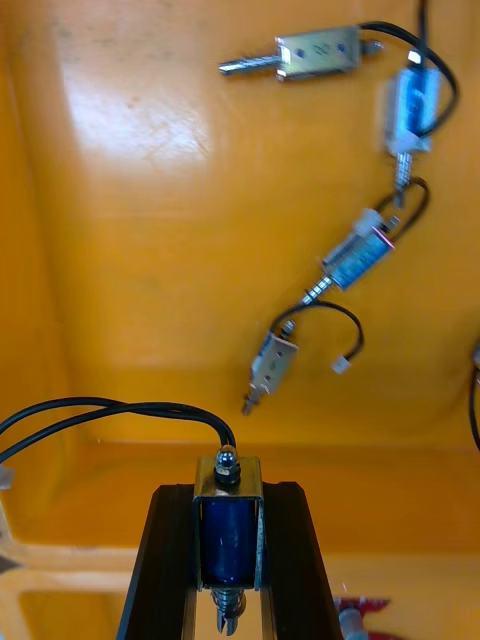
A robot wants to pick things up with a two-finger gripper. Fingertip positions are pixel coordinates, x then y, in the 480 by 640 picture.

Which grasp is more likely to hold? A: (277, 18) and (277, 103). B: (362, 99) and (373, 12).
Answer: A

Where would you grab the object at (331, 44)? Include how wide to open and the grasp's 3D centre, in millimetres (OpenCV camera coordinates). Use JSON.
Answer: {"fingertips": [[284, 8], [285, 112]], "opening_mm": 37, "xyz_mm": [22, -100, 158]}

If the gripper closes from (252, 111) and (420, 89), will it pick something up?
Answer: No

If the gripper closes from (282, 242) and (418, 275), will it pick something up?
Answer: Yes

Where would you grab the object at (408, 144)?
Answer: [[301, 254], [390, 276]]

